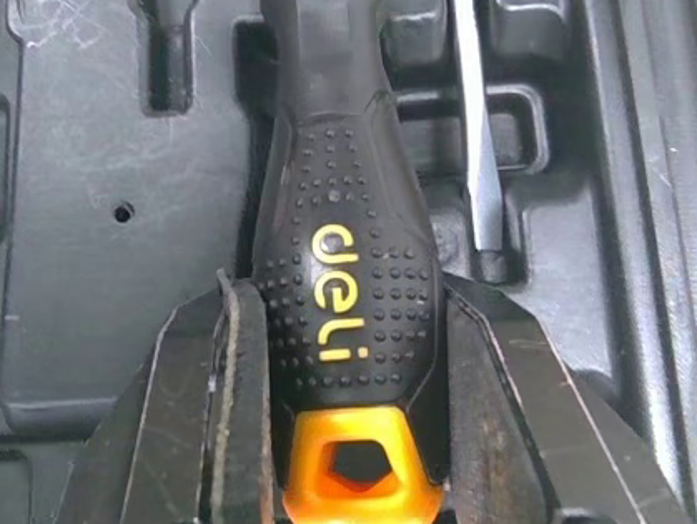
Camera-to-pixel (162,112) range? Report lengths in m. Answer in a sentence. By my estimate, pixel (162,112) is 0.111 m from the camera.
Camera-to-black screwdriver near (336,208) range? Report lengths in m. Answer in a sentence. By my estimate, the black screwdriver near (336,208) is 0.083 m from the camera.
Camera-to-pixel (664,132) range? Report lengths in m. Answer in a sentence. By my estimate, pixel (664,132) is 0.103 m from the camera.
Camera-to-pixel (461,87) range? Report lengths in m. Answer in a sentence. By my estimate, pixel (461,87) is 0.113 m from the camera.
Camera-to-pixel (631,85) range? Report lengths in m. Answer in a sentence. By my estimate, pixel (631,85) is 0.104 m from the camera.
